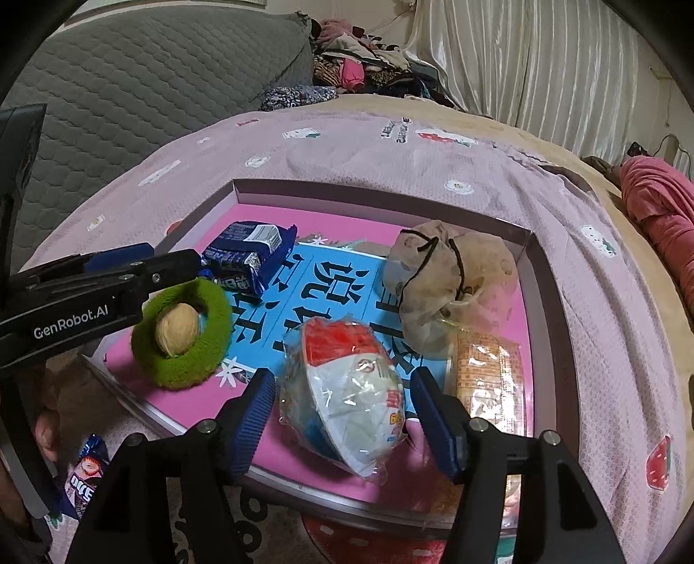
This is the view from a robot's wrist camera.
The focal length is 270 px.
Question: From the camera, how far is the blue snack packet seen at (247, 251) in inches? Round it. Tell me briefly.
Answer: Roughly 7 inches.

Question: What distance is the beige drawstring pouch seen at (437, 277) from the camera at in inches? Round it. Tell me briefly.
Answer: About 5 inches.

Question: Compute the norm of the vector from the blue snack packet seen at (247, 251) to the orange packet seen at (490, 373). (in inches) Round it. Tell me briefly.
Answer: Just about 6 inches.

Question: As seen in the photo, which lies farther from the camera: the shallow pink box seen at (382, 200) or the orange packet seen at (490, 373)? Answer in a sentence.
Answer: I think the shallow pink box.

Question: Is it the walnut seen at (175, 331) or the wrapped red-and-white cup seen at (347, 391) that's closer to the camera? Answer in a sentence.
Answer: The wrapped red-and-white cup sits closer.

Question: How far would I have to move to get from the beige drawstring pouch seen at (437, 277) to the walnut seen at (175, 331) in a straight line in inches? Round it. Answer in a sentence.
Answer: The distance is about 6 inches.

